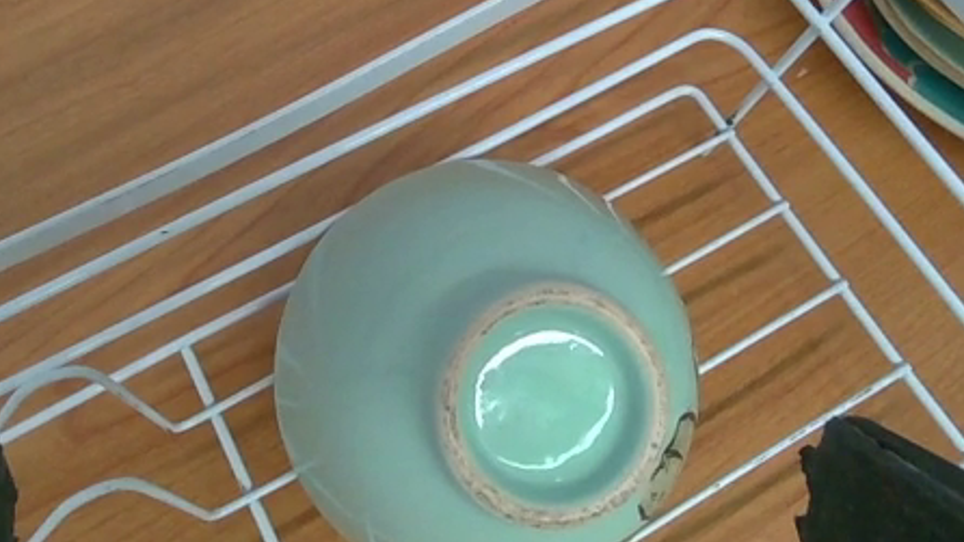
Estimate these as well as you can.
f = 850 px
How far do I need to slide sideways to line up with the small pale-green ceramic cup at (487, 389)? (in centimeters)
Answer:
Right: 1.9 cm.
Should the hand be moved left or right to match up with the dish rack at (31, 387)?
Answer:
Left.
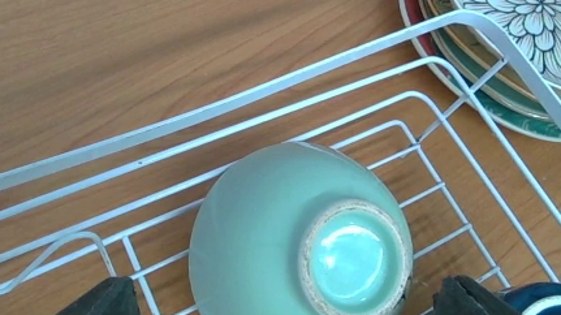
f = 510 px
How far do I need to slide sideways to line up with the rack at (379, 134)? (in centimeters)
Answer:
Right: 6.8 cm.
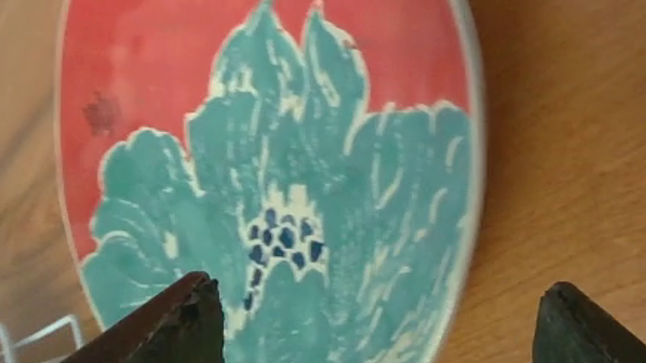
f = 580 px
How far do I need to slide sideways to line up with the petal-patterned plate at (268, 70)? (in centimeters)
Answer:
Left: 3.8 cm.
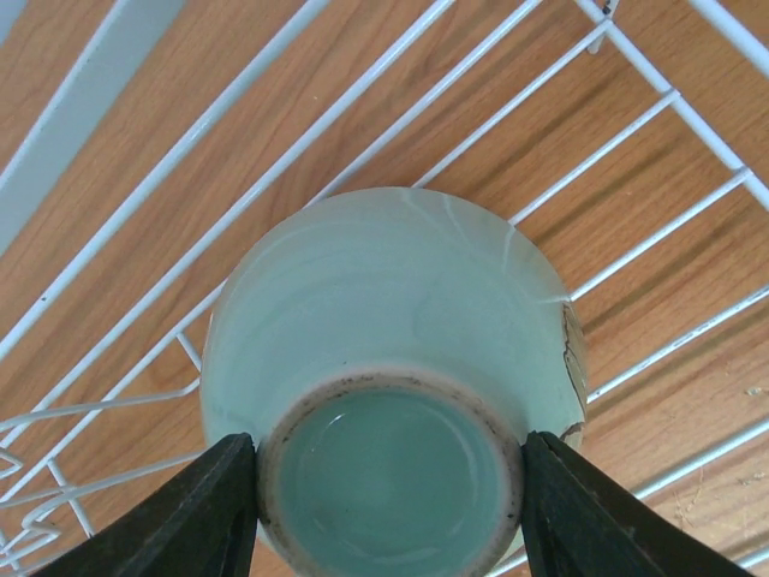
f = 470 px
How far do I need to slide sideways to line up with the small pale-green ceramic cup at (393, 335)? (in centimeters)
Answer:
Right: 0.1 cm.
